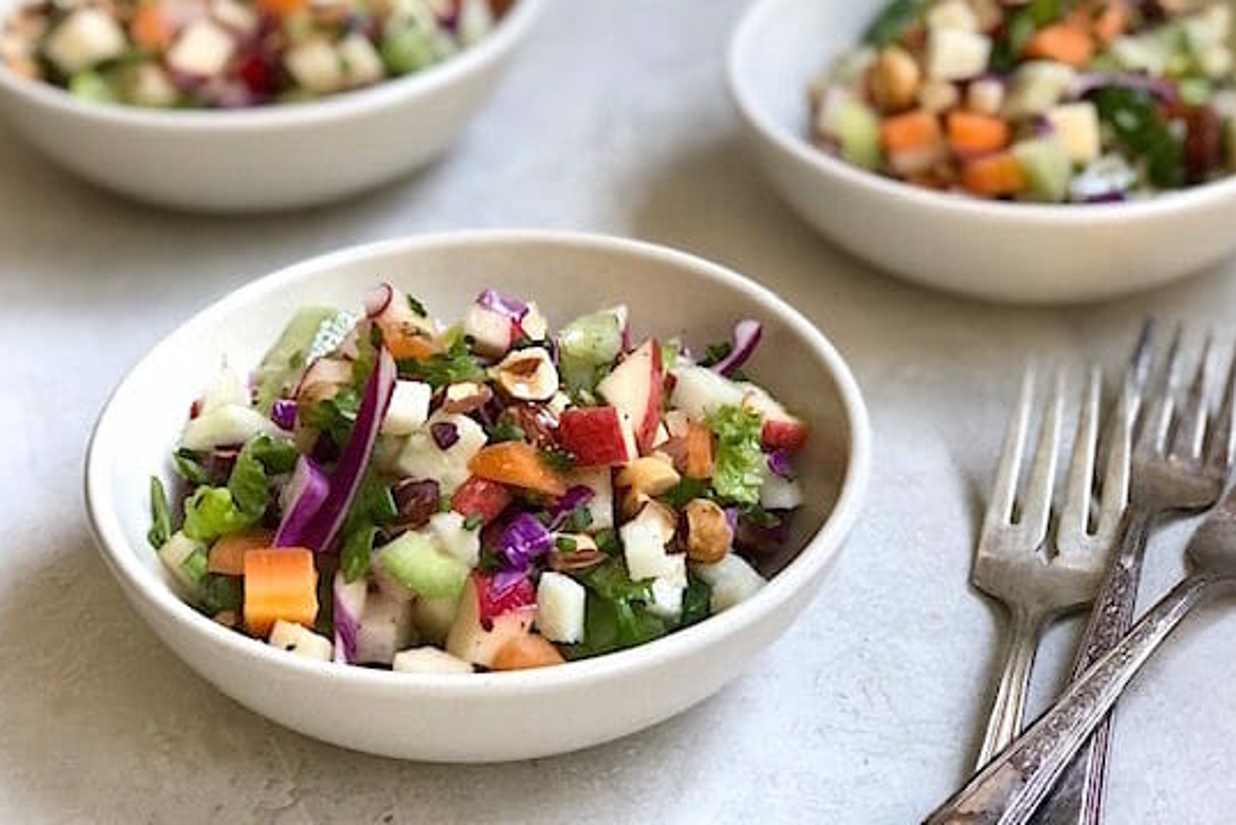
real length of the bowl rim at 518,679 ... 15 cm
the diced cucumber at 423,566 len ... 2 cm
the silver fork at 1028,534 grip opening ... 3 cm
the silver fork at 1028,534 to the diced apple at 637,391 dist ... 10 cm
